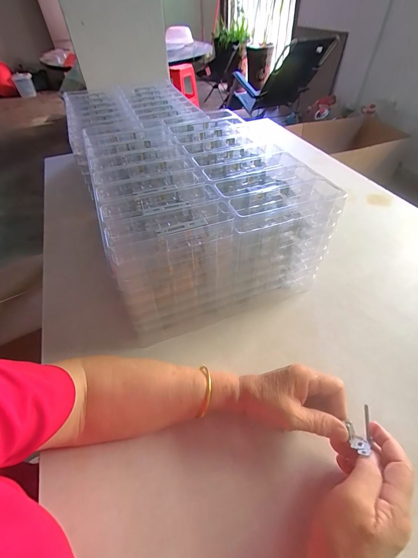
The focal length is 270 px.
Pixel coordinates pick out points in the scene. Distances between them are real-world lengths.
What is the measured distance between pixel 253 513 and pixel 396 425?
22.0cm

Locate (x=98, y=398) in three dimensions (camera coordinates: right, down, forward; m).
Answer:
(-0.138, 0.149, 0.333)

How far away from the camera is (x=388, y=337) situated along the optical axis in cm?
45.3

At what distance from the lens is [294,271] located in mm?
490

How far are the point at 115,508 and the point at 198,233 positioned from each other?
346 mm

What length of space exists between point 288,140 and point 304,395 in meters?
0.964

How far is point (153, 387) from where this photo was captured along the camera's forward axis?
0.343 m

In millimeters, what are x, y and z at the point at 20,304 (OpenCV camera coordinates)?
(-619, 84, 878)

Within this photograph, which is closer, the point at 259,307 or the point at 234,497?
the point at 234,497

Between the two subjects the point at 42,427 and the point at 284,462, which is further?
the point at 284,462

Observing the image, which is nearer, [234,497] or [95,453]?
[234,497]

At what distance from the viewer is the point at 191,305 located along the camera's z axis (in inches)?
17.05

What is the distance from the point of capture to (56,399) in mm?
289

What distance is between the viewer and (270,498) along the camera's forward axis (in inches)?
12.27

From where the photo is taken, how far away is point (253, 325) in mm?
477

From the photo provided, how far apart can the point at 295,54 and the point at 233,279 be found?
226.4cm

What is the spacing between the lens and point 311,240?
0.440 metres

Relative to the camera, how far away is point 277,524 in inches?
11.63

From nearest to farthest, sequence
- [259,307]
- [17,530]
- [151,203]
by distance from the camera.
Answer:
1. [17,530]
2. [151,203]
3. [259,307]

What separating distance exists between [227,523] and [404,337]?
384 mm

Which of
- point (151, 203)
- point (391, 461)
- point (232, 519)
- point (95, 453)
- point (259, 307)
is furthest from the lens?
point (259, 307)

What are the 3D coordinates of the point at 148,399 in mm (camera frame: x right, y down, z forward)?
(-77, 153, 339)

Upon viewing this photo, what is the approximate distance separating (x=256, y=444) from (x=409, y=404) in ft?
0.746
